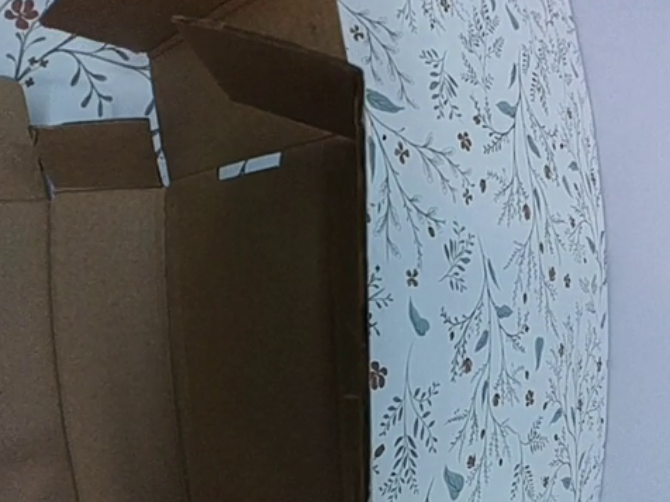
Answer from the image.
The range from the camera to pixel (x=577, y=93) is 55.8 cm.
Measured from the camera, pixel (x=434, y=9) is 36.2 cm away.
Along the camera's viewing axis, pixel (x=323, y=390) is 12.8 cm out.
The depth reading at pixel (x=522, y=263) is 40.8 cm.
